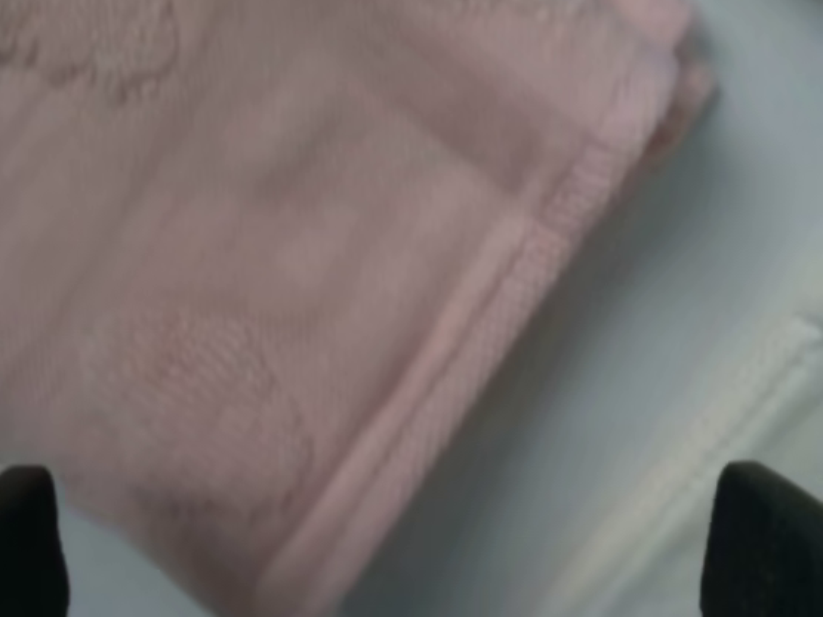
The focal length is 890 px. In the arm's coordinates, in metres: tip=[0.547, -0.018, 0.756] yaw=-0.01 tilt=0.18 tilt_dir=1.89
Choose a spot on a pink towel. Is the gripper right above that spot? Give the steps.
Pink towel: pixel (239, 179)
Spot straight below the gripper: (382, 446)
Gap right in the image ≈ -0.023 m
Gap up in the image ≈ 0.039 m
Image right, in the arm's axes = (cos(yaw), sin(yaw)) = (cos(-0.01), sin(-0.01)) = (1.000, -0.010)
Image up, in the arm's axes = (-sin(yaw), cos(yaw)) = (0.010, 1.000)
Move = gap right × image right + gap up × image up = -0.023 × (1.000, -0.010) + 0.039 × (0.010, 1.000) = (-0.023, 0.039) m
Goal = tip + move = (0.547, -0.018) + (-0.023, 0.039) = (0.524, 0.021) m
Length of the move = √((-0.023)² + 0.039²) = 0.045 m
Lined up (within 0.02 m)? 0.045 ≥ 0.02, so no
